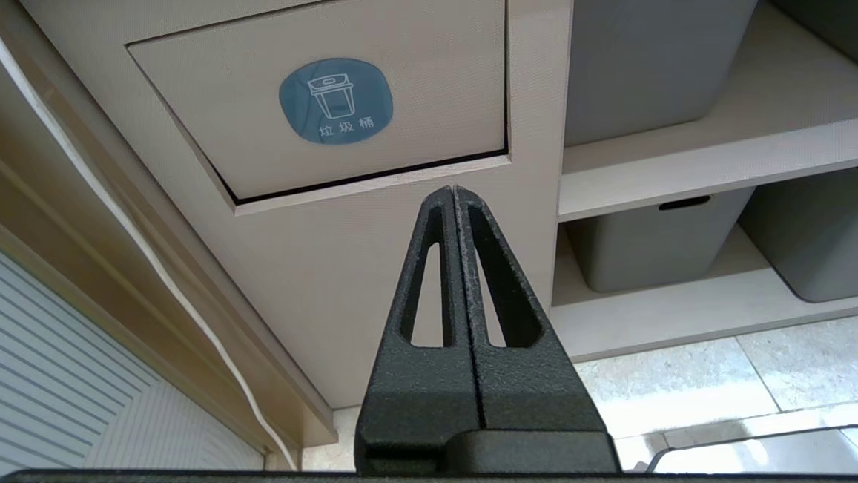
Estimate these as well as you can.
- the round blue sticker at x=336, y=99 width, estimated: 0.098m
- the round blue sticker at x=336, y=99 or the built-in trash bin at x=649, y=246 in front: the round blue sticker
